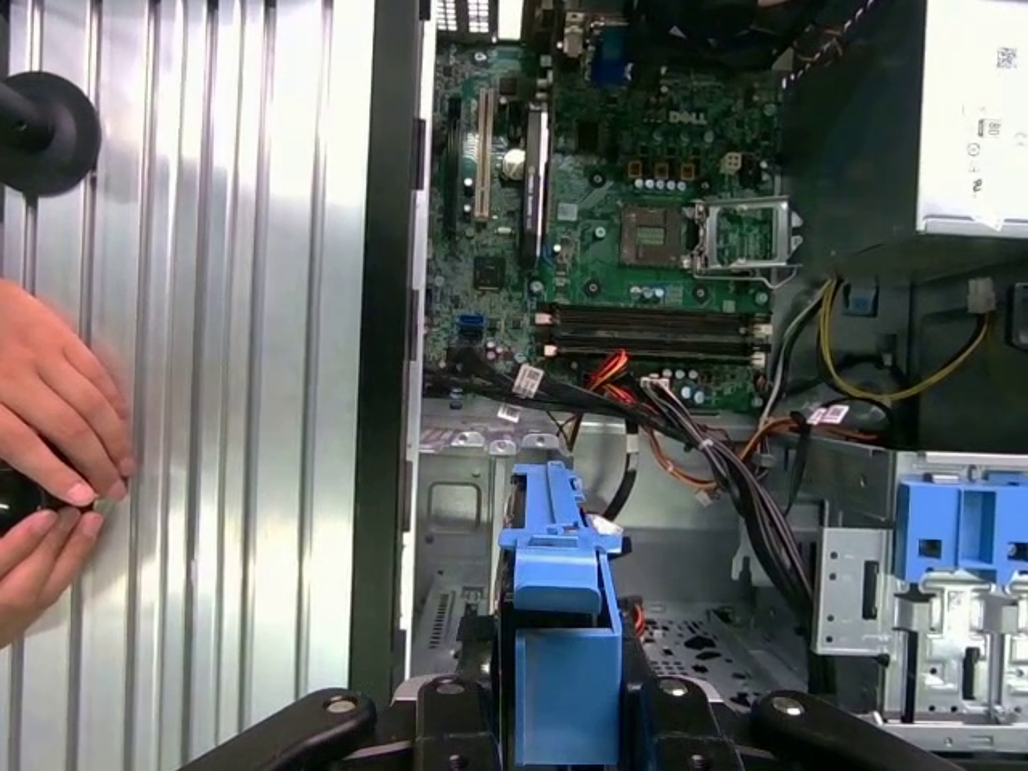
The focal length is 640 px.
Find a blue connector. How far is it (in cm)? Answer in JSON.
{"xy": [969, 529], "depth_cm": 29.4}
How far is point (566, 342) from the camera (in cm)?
42.2
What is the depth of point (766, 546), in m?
0.338
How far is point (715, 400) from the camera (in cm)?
44.1
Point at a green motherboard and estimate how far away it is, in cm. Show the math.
Pixel: (636, 151)
Edge pixels: (583, 373), (616, 72)
Span in pixels = sqrt((616 - 583)**2 + (373 - 72)**2) = 303 px
Actual span ~ 20.6 cm
Distance from the camera = focal length * actual span / span in pixels = 640 * 20.6 / 303 = 43.5 cm
